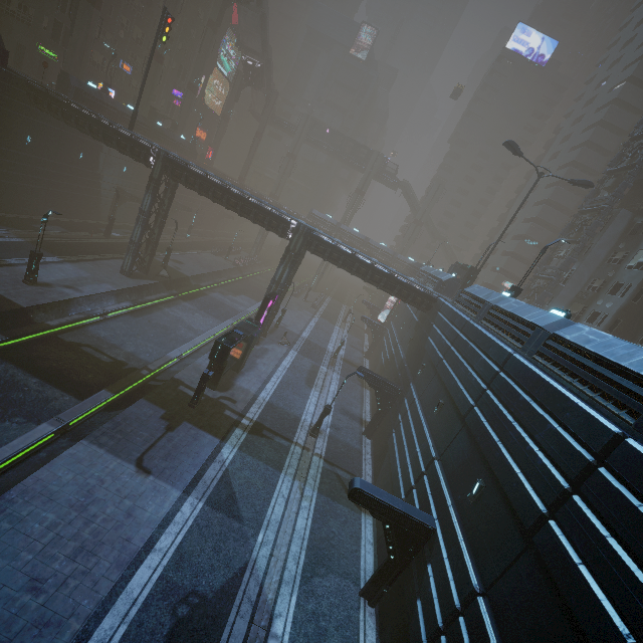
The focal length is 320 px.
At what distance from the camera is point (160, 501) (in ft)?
44.0

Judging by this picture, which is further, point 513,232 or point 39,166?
point 513,232

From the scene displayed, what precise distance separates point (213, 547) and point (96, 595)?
3.93 metres

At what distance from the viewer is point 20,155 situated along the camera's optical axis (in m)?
29.4

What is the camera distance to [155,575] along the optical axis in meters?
11.1

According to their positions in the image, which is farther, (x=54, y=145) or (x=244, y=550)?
(x=54, y=145)

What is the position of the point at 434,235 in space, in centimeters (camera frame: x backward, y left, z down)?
(-7038, -2474, -1880)

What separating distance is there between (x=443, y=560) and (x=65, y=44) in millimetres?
58891

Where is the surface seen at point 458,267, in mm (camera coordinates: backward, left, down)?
(-36938, -15756, -6175)

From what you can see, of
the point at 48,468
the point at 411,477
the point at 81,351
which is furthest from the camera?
the point at 81,351

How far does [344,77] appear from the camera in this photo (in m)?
75.6

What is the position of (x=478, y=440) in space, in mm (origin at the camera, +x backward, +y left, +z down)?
(-12656, -6190, 4687)

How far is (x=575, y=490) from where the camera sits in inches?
327

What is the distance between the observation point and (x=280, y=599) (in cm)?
1230

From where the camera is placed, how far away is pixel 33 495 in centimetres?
1152

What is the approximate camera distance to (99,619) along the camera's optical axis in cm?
954

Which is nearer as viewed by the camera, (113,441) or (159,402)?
(113,441)

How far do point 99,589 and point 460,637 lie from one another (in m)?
11.0

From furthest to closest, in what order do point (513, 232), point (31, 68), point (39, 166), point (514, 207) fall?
point (514, 207)
point (513, 232)
point (31, 68)
point (39, 166)

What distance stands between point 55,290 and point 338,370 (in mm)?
25092

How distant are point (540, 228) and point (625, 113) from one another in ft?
59.6

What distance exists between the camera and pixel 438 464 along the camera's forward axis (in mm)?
14656

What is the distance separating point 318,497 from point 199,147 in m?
76.0
